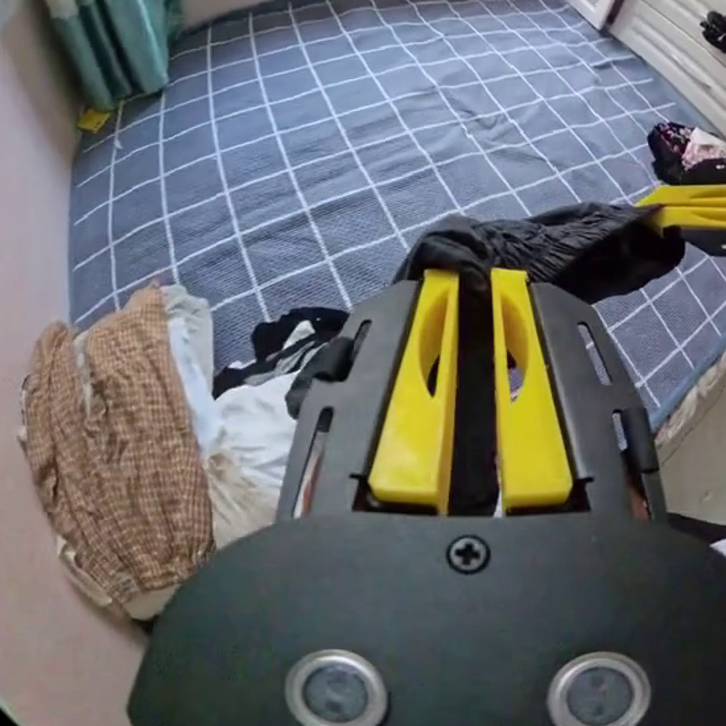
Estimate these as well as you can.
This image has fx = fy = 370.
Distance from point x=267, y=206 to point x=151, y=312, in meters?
0.419
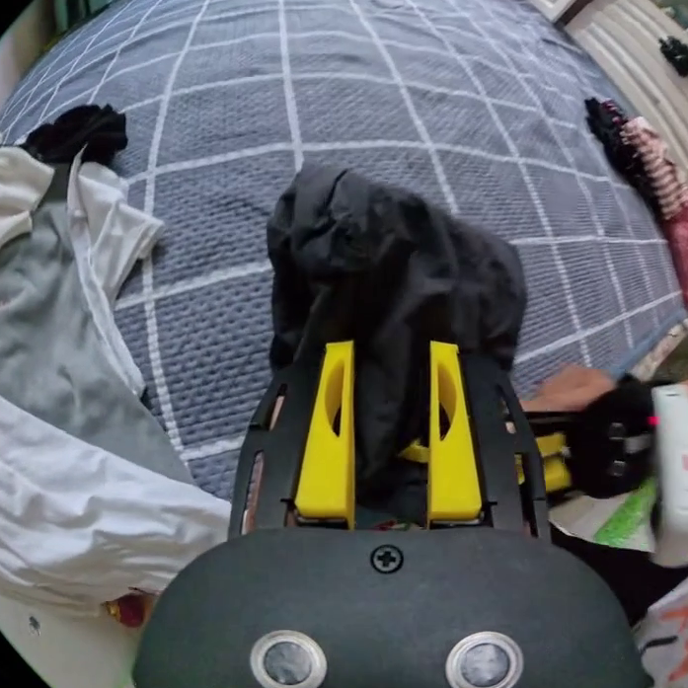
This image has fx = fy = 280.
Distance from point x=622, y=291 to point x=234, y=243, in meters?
0.675
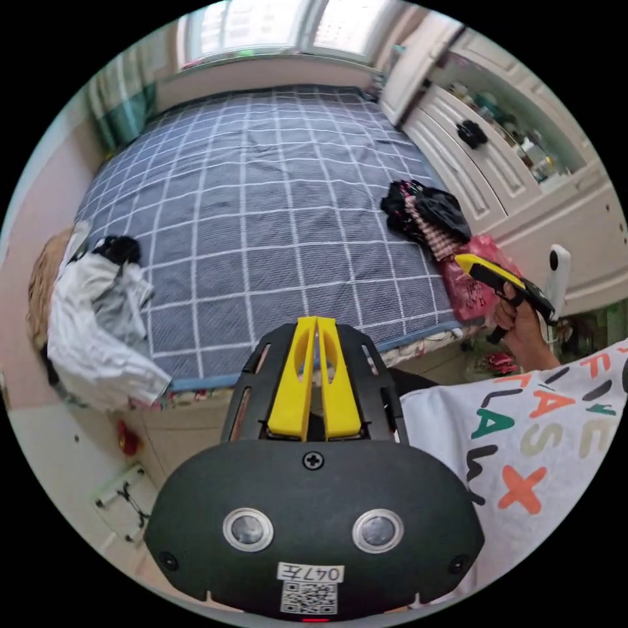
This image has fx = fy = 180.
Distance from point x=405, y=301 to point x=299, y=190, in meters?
0.644
